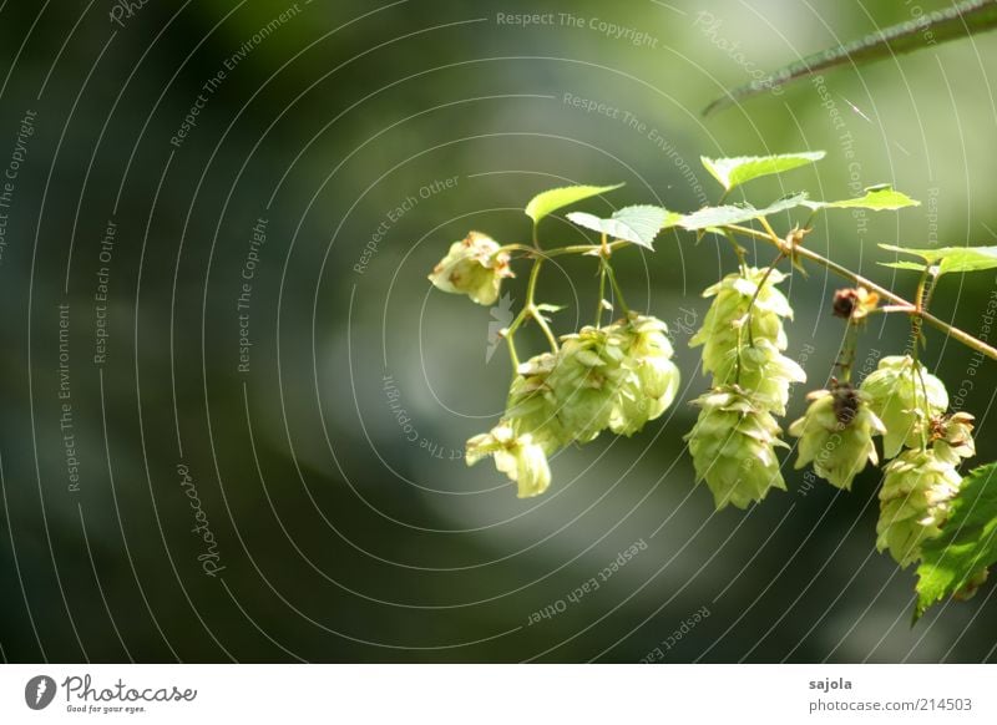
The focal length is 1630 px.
For a two-finger grasp, how wide is the green hop cone seen at <735, 447> (inches)? Around 1 inch, I'd say.
From where this photo was taken, how far away is the green leaf seen at <737, 213> (inches)? Roughly 16 inches from the viewpoint.
I'd like the distance from the camera to the green hop cone seen at <735, 447>. [inches] I'd estimate 16 inches.
How far from the dried brown hop cone seen at <472, 269> is the serrated leaf seen at <755, 166> (inches)? My estimate is 3 inches.
Would the dried brown hop cone seen at <472, 269> make it through a 0.3 inches-wide passage? nope
